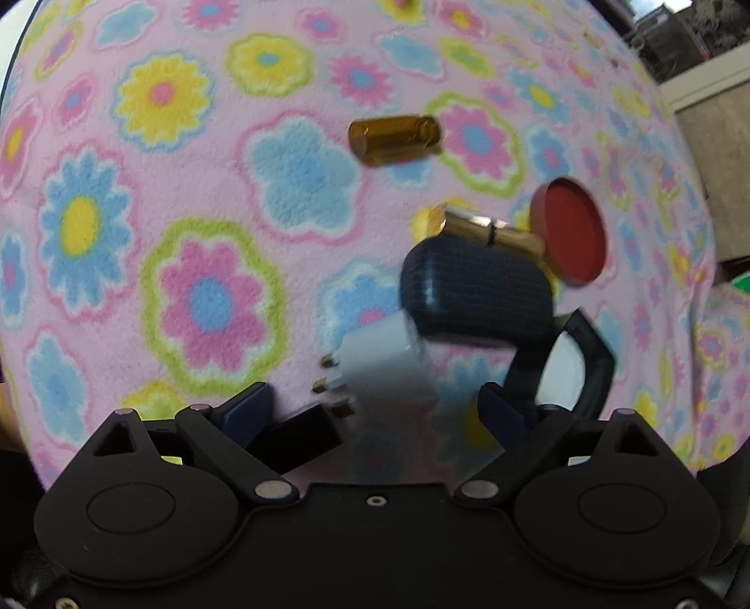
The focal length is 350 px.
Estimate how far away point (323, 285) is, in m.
0.158
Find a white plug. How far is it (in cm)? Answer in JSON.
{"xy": [381, 360], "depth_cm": 12.5}
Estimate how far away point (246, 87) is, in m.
0.150
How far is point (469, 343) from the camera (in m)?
0.180
